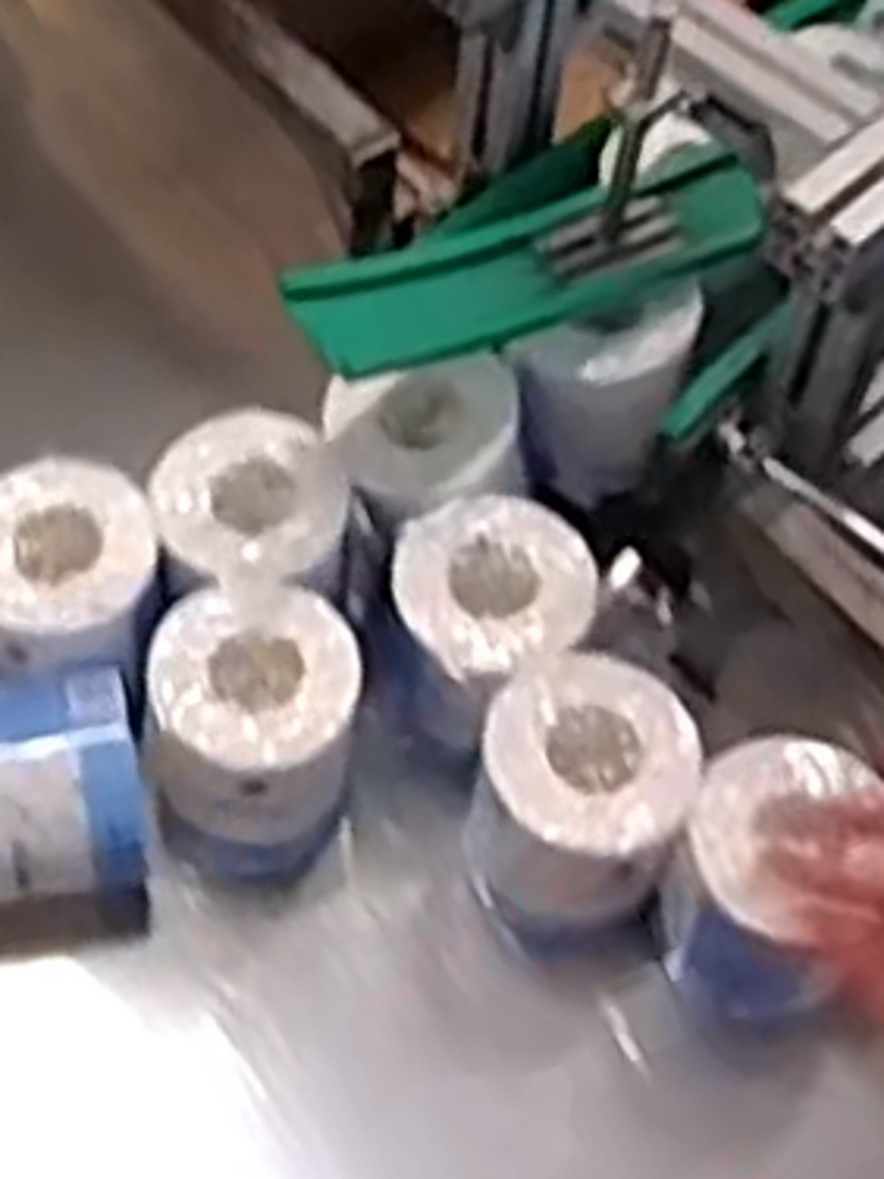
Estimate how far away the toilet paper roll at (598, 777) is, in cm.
95.8
